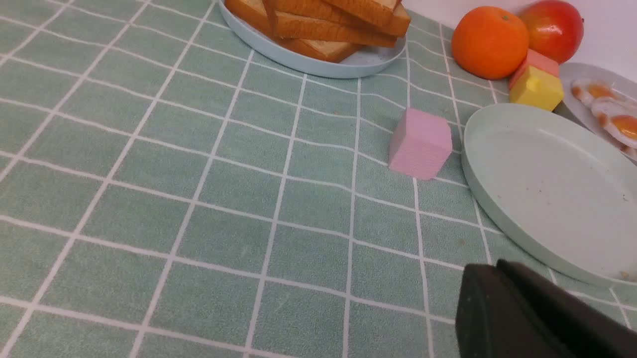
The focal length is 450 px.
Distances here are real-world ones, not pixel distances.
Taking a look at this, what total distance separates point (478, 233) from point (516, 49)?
0.765 feet

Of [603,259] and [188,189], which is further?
[603,259]

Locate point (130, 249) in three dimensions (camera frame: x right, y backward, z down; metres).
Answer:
(-0.089, -0.210, 0.031)

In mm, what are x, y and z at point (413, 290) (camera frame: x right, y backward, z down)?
(51, -247, 58)

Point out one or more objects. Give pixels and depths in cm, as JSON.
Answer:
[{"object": "bluish dish", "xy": [318, 67], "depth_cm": 36.9}, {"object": "checked cloth", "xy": [239, 209], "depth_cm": 25.0}, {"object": "pink block", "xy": [420, 144], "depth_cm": 30.7}, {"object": "yellow block", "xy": [537, 89], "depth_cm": 42.2}, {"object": "pale green plate", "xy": [557, 194], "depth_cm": 36.1}, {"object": "grey dish", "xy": [580, 74], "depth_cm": 51.7}]

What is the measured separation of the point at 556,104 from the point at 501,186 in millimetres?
141

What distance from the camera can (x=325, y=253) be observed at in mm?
247

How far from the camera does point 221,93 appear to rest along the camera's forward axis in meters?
0.324

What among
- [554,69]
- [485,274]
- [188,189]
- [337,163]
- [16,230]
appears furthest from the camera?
[554,69]

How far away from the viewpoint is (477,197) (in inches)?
12.81

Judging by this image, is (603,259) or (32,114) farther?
(603,259)

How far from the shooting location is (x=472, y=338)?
10.3 centimetres

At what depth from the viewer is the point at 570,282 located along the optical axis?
0.972 ft

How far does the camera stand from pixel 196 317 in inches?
7.76

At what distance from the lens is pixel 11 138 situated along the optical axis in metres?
0.234

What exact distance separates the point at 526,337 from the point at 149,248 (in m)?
0.176

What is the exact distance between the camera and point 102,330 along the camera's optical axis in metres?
0.181

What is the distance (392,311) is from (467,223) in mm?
103
